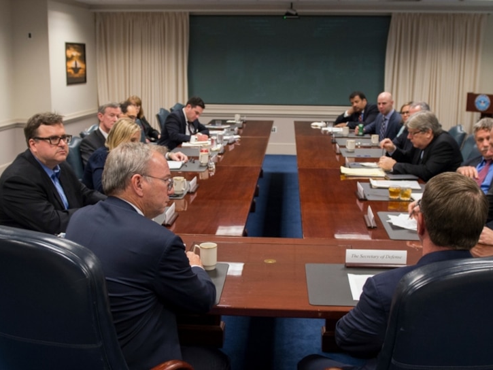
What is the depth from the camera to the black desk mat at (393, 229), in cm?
269.1
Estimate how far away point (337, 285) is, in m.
2.059
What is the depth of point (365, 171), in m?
4.160
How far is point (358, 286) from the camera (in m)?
2.053
